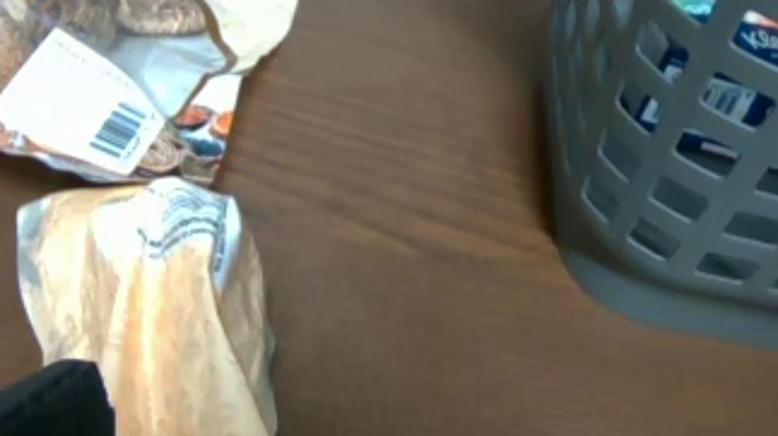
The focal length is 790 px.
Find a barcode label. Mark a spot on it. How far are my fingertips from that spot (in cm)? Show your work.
Where the fingertips would meet: at (472, 409), depth ≈ 9.5 cm
Barcode label: at (80, 109), depth ≈ 27.2 cm
Forward = object depth − fingertip depth = 27.2 − 9.5 = 17.7 cm
Right of the fingertips ≈ -13.9 cm
Down from the fingertips ≈ -4.2 cm
Total distance = √(forward² + right² + down²) = √(17.7² + (-13.9)² + (-4.2)²) = 22.9 cm
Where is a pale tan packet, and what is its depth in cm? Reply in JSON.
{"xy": [140, 263], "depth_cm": 21.5}
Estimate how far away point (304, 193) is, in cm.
32.7
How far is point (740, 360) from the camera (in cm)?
32.7
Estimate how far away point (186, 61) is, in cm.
33.7
